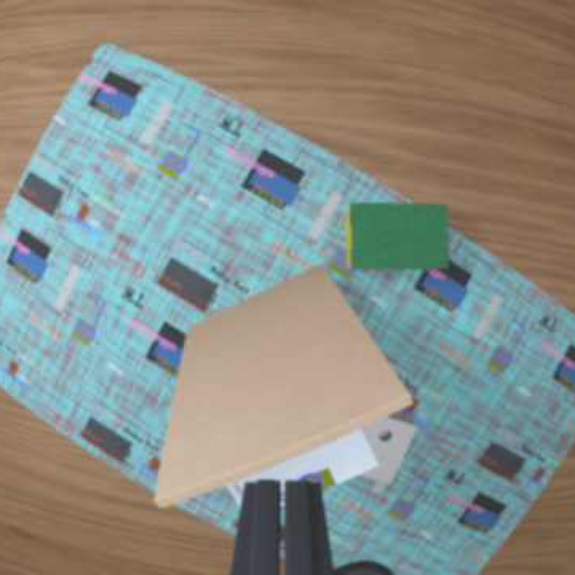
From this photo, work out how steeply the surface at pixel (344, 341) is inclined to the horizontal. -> 73°
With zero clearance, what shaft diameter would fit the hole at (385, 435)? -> 0.5 in
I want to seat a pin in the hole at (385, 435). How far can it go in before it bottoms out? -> 0.5 in
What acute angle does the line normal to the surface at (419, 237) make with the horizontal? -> 90°
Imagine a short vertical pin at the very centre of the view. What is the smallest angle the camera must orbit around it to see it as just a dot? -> 3°
